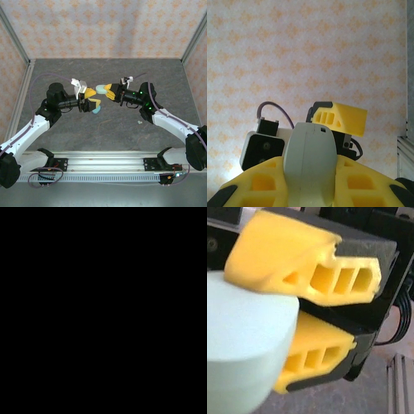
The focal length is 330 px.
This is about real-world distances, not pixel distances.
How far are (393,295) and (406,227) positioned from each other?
3.0 cm

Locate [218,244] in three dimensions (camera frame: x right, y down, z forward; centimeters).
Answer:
(-5.3, -3.8, 18.4)

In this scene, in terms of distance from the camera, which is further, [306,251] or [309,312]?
[309,312]

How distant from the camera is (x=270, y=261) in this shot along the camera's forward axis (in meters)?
0.10

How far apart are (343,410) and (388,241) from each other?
457mm

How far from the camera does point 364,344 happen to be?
6.24 inches

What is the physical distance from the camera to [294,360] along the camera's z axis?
0.13 meters

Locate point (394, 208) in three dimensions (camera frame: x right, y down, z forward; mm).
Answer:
(38, -47, 163)

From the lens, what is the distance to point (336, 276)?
0.12 m

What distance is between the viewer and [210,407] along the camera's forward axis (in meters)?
0.07

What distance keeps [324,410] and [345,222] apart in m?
0.42

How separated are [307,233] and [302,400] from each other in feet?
1.49

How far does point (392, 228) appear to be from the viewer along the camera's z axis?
0.15 meters

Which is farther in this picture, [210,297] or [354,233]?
[354,233]

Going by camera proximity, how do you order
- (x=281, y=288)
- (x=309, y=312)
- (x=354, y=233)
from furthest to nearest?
(x=309, y=312), (x=354, y=233), (x=281, y=288)

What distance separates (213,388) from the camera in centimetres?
7.1

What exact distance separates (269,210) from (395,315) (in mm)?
658

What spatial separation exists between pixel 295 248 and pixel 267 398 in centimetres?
43.3

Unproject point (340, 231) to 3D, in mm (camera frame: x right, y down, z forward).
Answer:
(10, -29, 124)

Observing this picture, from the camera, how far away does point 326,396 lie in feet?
1.85

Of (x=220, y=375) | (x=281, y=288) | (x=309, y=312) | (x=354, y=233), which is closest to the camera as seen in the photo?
(x=220, y=375)

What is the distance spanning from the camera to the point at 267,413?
47.5 centimetres

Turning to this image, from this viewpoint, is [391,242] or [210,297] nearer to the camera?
[210,297]
